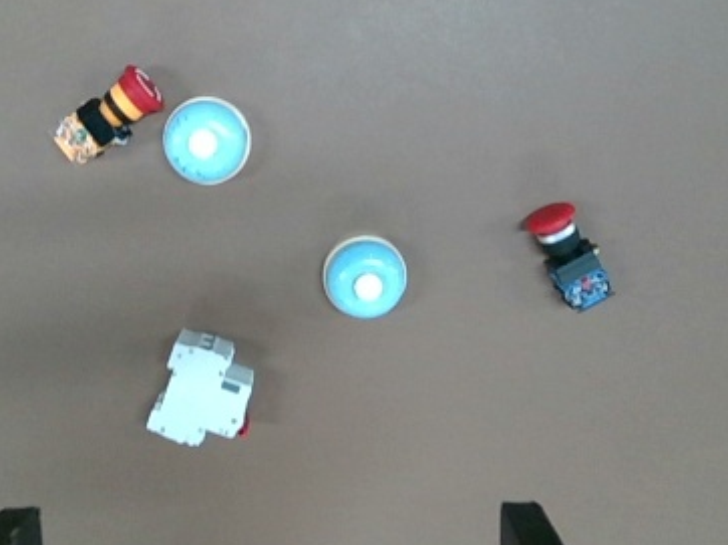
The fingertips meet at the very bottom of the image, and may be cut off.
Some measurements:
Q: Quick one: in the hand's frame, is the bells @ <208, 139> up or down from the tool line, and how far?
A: Up: 8.2 cm
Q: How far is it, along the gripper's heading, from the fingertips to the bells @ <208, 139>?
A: About 38.9 cm
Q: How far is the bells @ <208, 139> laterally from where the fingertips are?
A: Left: 6.5 cm
